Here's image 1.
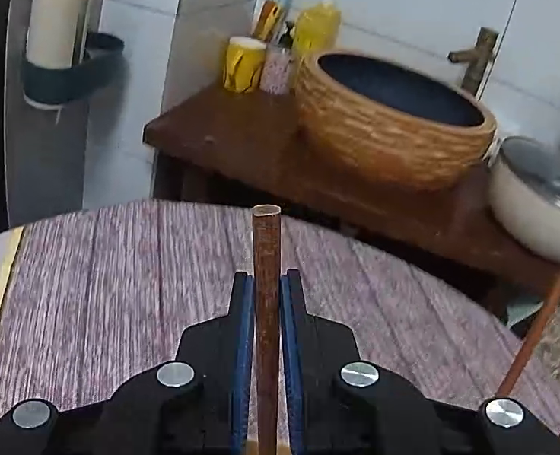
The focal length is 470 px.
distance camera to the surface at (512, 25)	35.8in
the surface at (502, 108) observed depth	39.9in
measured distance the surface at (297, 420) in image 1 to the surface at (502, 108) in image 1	44.4in
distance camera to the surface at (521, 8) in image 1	34.7in
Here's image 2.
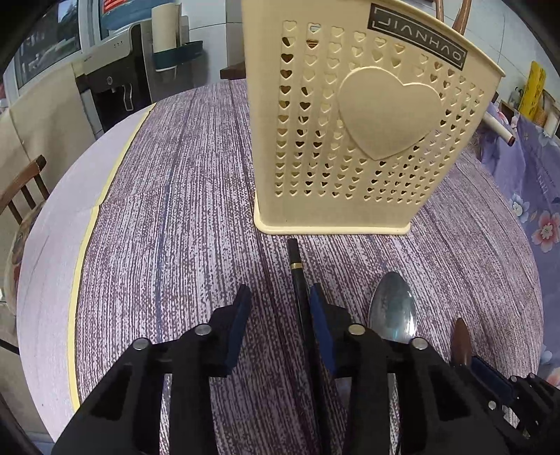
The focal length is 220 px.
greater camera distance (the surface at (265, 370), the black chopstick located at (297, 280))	the black chopstick located at (297, 280)
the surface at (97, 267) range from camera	5.1in
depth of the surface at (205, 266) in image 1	20.7in
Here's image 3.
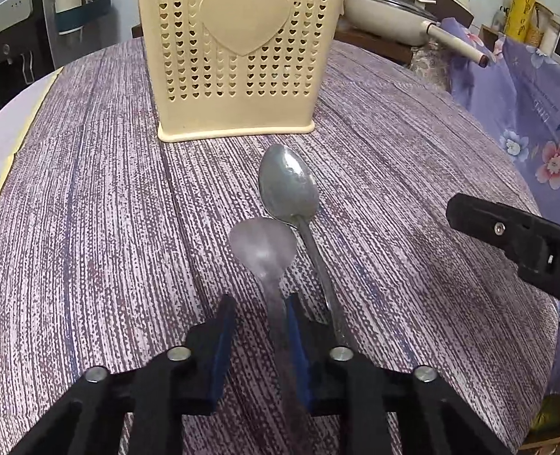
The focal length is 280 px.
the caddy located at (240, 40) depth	6.0in
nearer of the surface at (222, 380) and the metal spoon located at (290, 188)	the surface at (222, 380)
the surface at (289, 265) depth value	5.8in
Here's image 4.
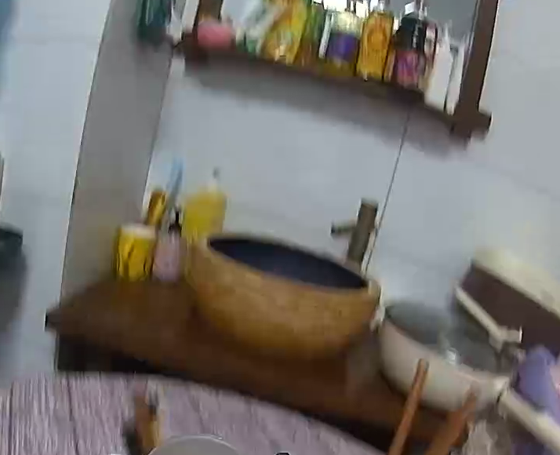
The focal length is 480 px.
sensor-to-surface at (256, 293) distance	31.2in
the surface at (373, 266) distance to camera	47.8in
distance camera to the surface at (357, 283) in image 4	39.6in
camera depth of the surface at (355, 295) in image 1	21.7in
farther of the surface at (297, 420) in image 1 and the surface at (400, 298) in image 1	the surface at (400, 298) in image 1
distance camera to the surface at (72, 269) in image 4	34.1in
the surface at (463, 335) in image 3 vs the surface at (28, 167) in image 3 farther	the surface at (28, 167) in image 3
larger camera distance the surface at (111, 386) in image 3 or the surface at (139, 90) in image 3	the surface at (139, 90) in image 3
